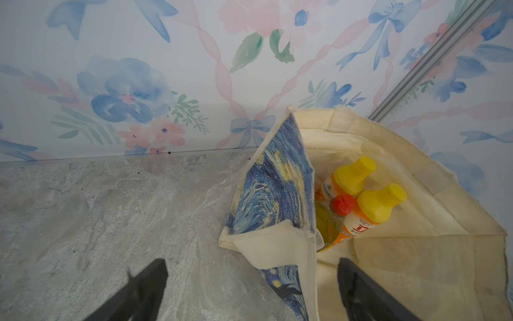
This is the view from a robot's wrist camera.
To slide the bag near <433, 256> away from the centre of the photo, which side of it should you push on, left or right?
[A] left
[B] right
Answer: A
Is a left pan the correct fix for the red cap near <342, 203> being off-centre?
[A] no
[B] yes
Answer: A
